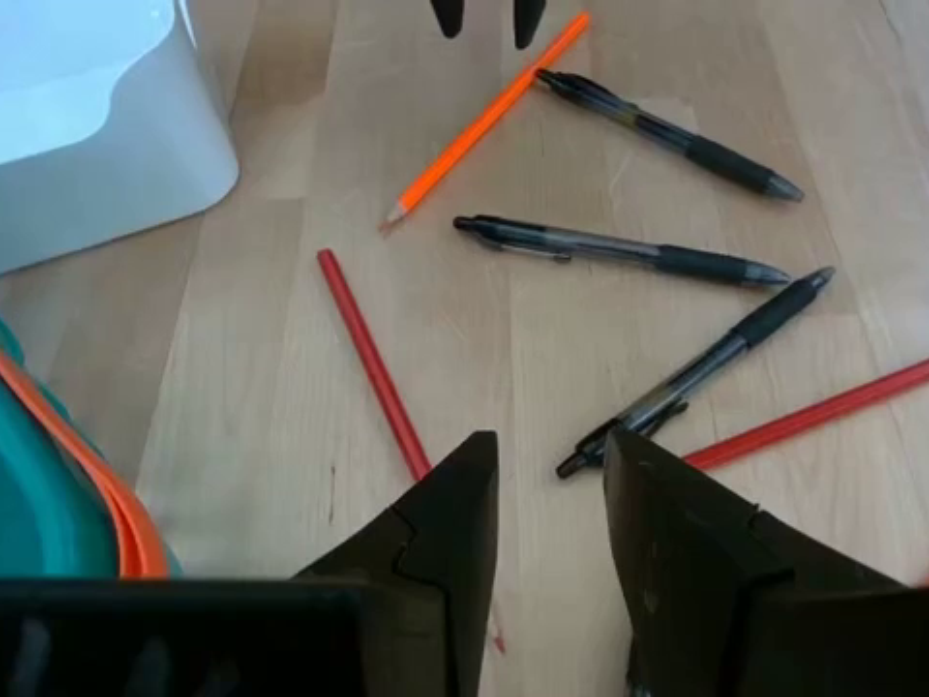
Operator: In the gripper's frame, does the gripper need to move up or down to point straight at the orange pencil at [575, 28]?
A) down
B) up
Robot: B) up
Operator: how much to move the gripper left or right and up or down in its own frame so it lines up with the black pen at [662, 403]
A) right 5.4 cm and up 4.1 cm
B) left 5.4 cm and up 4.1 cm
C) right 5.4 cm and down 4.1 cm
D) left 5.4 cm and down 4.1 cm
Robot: C) right 5.4 cm and down 4.1 cm
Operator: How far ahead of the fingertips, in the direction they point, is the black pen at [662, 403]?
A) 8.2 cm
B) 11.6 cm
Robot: B) 11.6 cm
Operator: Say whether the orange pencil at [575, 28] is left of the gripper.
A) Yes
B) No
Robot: B) No
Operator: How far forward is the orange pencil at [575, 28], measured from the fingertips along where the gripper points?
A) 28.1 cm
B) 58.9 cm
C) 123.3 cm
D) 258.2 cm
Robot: A) 28.1 cm
